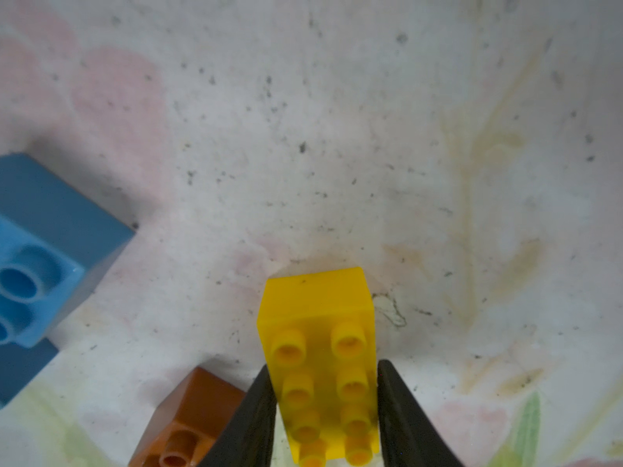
Quick one: depth of point (x=573, y=80)? (Unit: cm) Number only.
6.4
How far do you reckon the long yellow brick at (x=318, y=303) is from point (x=607, y=91)? (Unit: cm) Number only.
9.4
Point (x=607, y=91) is how far from the camera? (Unit: cm) Number only.
6.5
Tell me the distance from the viewpoint to the long yellow brick at (x=318, y=303). (Unit: cm) Number only.
7.5
